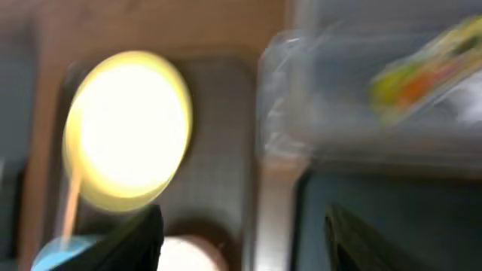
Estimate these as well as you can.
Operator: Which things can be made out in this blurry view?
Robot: A pale yellow rounded object, a clear container, a colourful green, yellow and orange item, something blue and white near the bottom, and dark gripper fingers.
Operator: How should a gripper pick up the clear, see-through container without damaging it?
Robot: Grip it gently by a rim or side, using only light pressure so it doesn't crack or bend.
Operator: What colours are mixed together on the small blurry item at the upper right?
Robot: Green, yellow and orange
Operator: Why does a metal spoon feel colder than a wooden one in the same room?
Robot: Metal conducts heat away from your hand faster than wood does.
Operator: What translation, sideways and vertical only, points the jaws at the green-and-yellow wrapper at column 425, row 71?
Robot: right 17.5 centimetres, up 3.0 centimetres
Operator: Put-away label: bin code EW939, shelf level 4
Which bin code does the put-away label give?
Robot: EW939
